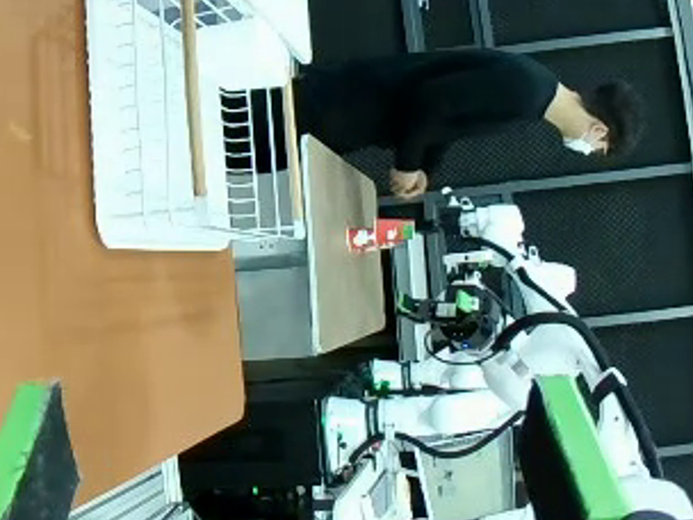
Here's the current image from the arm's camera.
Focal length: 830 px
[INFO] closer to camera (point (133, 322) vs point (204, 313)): Point (133, 322).
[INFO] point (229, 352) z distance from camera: 128.0 centimeters.
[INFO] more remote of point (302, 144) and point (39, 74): Point (302, 144).
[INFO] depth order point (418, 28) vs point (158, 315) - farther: Point (418, 28).
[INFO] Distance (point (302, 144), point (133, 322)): 125.5 centimeters.
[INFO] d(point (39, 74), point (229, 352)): 61.3 centimeters.
